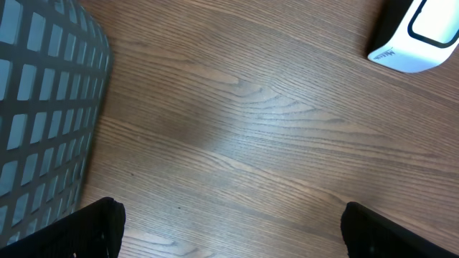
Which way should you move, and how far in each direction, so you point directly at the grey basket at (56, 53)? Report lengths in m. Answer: That's 0.141 meters left and 0.045 meters up.
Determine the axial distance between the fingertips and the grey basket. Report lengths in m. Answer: Something like 0.124 meters.
